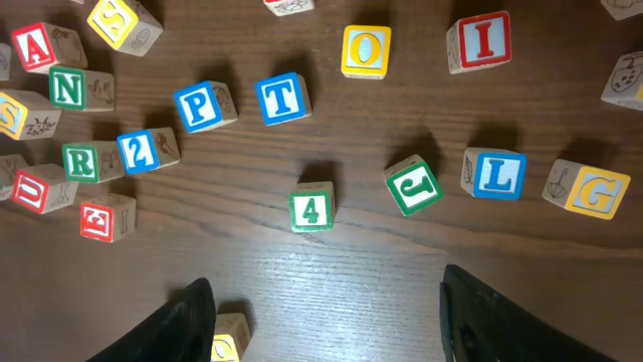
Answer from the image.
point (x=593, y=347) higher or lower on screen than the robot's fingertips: lower
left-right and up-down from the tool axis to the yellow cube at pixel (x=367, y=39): 1.2 inches to the right / 2.6 inches up
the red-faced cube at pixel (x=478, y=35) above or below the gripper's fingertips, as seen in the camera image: above
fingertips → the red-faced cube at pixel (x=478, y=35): 7.4 inches
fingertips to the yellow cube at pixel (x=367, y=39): 6.7 inches
